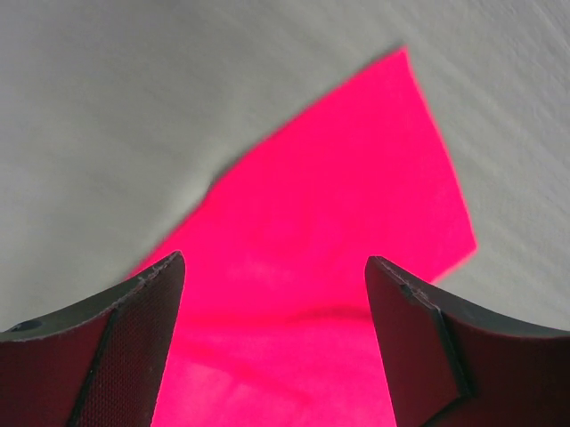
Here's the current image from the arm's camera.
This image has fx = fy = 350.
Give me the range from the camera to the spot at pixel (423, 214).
12.1 in

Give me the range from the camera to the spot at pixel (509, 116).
11.5 in

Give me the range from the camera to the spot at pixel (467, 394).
2.7 in

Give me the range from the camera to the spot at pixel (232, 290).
11.2 in

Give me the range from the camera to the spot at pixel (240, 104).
9.4 in

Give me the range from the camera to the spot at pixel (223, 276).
11.0 in

